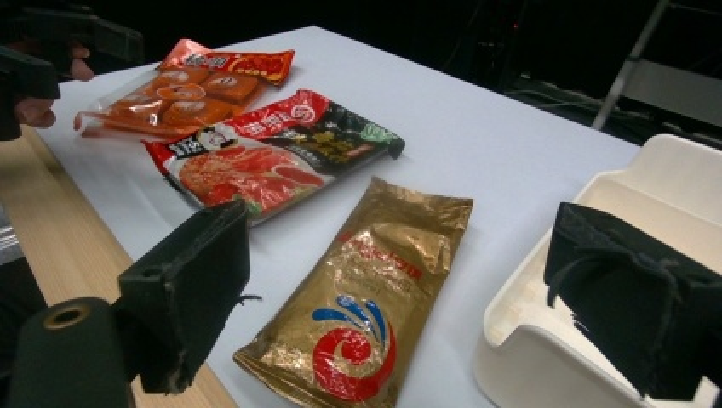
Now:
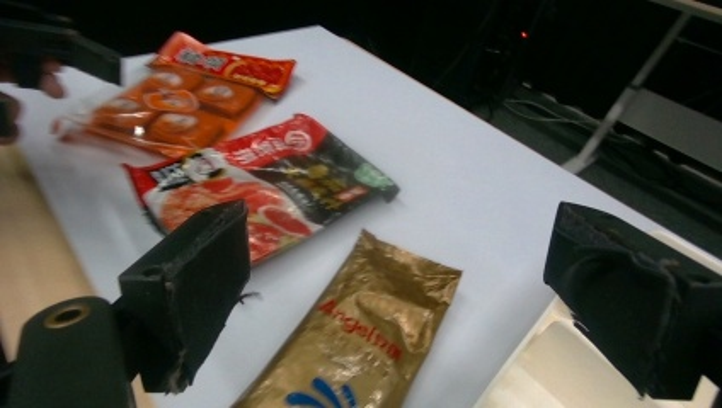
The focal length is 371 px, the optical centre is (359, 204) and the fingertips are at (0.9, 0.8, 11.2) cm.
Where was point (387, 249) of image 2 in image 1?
[398, 191]
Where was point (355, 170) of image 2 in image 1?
[360, 131]
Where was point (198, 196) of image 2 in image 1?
[213, 162]
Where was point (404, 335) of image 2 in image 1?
[423, 258]
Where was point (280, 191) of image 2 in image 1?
[290, 152]
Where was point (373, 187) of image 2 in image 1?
[379, 143]
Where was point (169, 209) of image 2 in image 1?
[188, 173]
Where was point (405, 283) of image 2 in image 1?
[418, 216]
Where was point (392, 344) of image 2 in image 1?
[412, 265]
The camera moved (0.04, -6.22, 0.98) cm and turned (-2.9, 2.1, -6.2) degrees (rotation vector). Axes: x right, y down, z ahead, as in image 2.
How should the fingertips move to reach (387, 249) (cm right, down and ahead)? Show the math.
Same point in image 1: (398, 191)
Lens distortion: small
Without the rotation = (398, 191) rotated by (2.9, -2.1, 6.2) degrees = (387, 176)
Parallax in y = 176 - 249 = -73 px
Pixels from centre = 176 - 204 = -28 px
Depth = (focal length · move down - pixels from centre · move ahead) / parallax = (371 · (-6.22) - (-28) · 0.98) / (-73) = (-2307.62 - (-27.44)) / (-73) = -2280.18 / (-73) = 31.2 cm
Right of the camera = (x - centre x) · depth / focal length = (387 - 359) · 31.2 / 371 = 2.4 cm
Down from the camera = (y - centre y) · depth / focal length = (249 - 204) · 31.2 / 371 = 3.8 cm
Offset = (right, down, depth) - fingertips = (2.4, 3.8, 31.2) - (0.9, 0.8, 11.2) = (1.5, 3.0, 20.0) cm
Is that point where the fingertips would close? no
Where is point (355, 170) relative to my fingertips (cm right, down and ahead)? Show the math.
Same point in image 1: (360, 131)
Lens distortion: small
Without the rotation = (360, 131) rotated by (2.9, -2.1, 6.2) degrees = (355, 111)
Parallax in y = 111 - 170 = -59 px
Pixels from centre = 111 - 204 = -93 px
Depth = (focal length · move down - pixels from centre · move ahead) / parallax = (371 · (-6.22) - (-93) · 0.98) / (-59) = (-2307.62 - (-91.14)) / (-59) = -2216.48 / (-59) = 37.6 cm
Right of the camera = (x - centre x) · depth / focal length = (355 - 359) · 37.6 / 371 = -0.4 cm
Down from the camera = (y - centre y) · depth / focal length = (170 - 204) · 37.6 / 371 = -3.4 cm
Offset = (right, down, depth) - fingertips = (-0.4, -3.4, 37.6) - (0.9, 0.8, 11.2) = (-1.3, -4.2, 26.4) cm
Is that point where the fingertips would close? no
